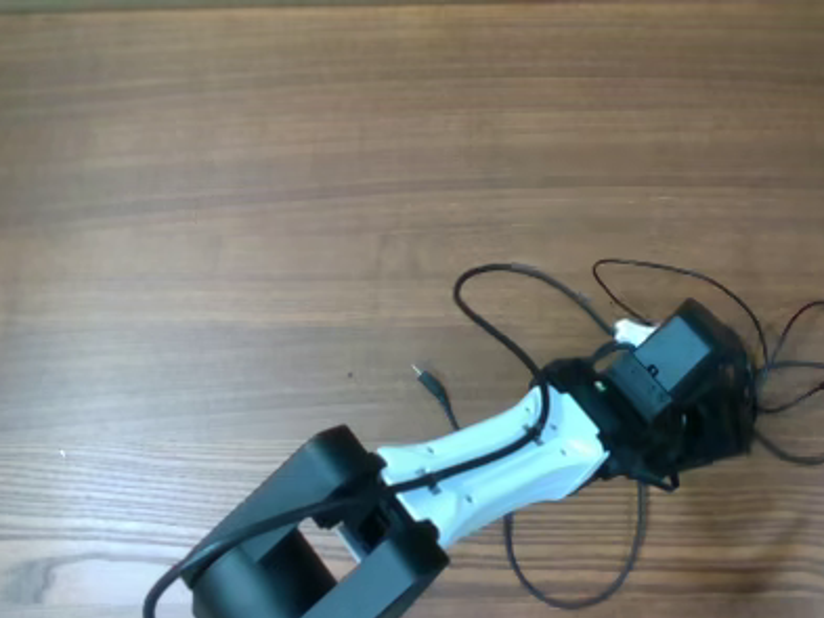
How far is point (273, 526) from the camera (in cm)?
46.7
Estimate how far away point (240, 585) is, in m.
0.472
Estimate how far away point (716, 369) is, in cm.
67.6
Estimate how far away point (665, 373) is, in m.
0.661
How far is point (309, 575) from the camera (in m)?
0.487
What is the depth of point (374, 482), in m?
0.476
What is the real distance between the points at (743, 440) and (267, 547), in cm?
42.9
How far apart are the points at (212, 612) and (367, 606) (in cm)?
8.7
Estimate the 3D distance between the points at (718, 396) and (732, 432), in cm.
3.2
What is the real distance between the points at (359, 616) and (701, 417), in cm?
39.5
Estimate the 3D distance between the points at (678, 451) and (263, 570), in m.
0.378
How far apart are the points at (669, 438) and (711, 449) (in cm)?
5.1
